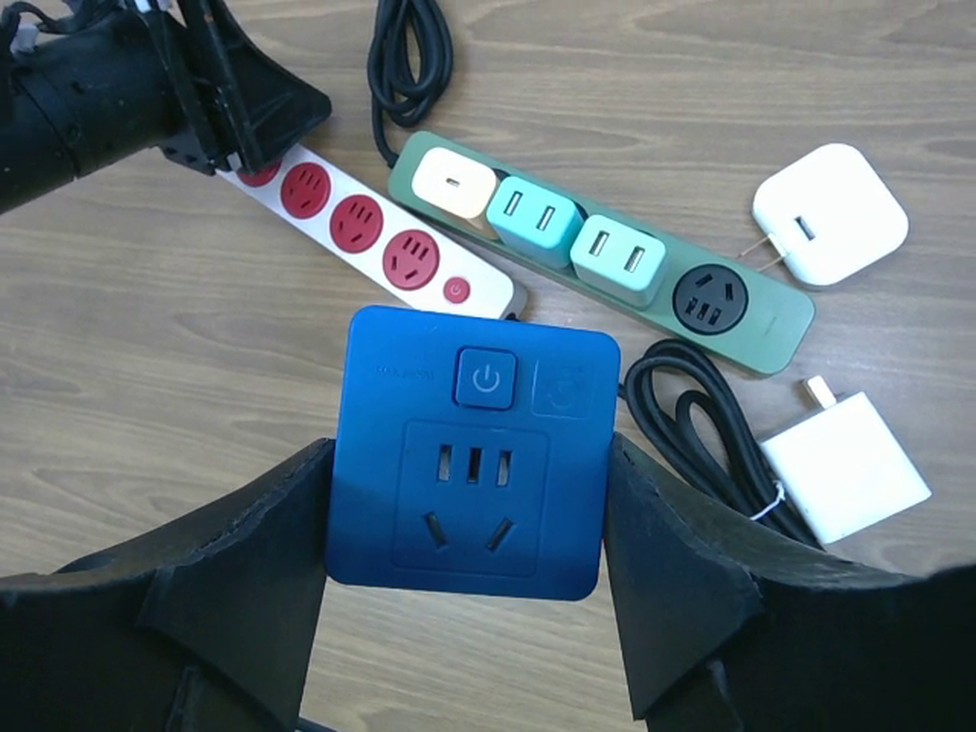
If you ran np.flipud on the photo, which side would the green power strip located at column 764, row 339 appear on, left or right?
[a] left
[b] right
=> b
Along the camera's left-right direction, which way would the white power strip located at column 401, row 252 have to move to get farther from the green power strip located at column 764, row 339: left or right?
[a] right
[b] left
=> b
